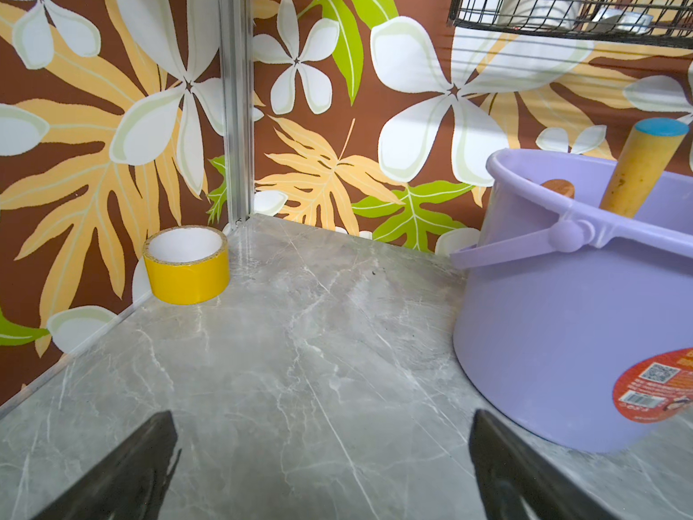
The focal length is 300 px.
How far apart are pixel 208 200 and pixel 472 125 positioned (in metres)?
0.412

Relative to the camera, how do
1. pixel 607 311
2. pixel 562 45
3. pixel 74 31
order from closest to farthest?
pixel 607 311, pixel 74 31, pixel 562 45

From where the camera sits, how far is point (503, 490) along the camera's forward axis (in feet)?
0.280

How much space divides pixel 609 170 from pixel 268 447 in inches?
15.03

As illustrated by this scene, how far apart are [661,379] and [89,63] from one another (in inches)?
18.87

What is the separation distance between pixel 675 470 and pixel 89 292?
0.542m

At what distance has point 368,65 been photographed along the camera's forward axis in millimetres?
432

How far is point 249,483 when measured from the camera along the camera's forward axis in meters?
0.195

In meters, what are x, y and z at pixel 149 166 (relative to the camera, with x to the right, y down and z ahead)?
(-0.237, -0.104, 0.340)

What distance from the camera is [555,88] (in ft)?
1.335

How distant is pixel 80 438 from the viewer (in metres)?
0.196

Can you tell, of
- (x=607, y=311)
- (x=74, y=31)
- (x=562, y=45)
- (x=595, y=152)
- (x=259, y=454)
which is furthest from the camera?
(x=595, y=152)

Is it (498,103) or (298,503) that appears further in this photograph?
(498,103)

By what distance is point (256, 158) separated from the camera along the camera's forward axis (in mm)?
527

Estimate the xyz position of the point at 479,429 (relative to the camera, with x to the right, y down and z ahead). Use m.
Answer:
(0.039, 0.047, 0.094)

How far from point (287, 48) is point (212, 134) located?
0.541 feet

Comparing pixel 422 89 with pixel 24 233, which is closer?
pixel 24 233

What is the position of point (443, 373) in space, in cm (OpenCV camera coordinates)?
(9.2, 10.2, 30.0)

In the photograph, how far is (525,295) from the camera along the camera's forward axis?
0.732 ft

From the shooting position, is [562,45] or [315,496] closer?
[315,496]

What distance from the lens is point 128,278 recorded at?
342 millimetres

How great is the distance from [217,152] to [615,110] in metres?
0.547

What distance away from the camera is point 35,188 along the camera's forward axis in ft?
0.748
